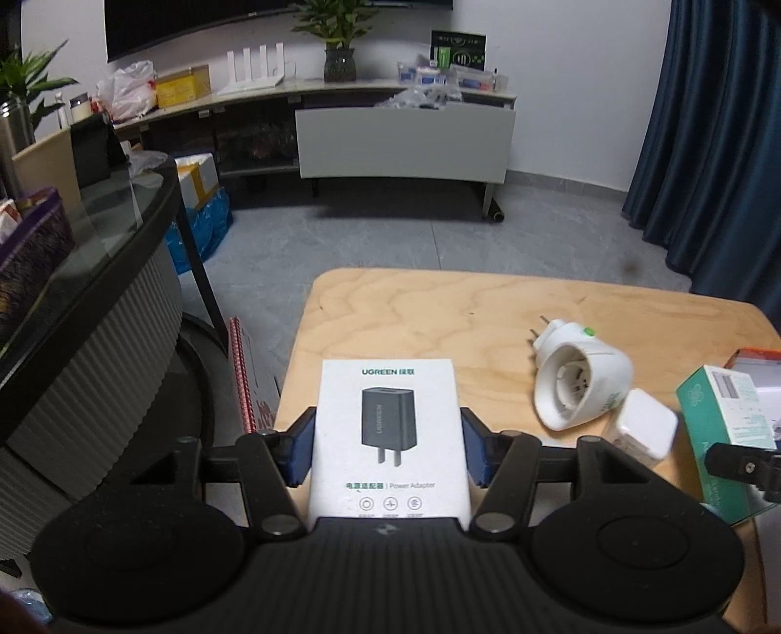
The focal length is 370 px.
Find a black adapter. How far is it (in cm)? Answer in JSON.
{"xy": [389, 408], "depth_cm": 14.1}
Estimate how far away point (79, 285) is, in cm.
22.6
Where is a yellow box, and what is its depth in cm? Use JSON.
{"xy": [183, 87], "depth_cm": 94.5}
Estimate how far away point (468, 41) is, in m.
0.955
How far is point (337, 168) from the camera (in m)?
0.977
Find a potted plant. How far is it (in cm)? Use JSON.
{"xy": [337, 23], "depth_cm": 82.0}
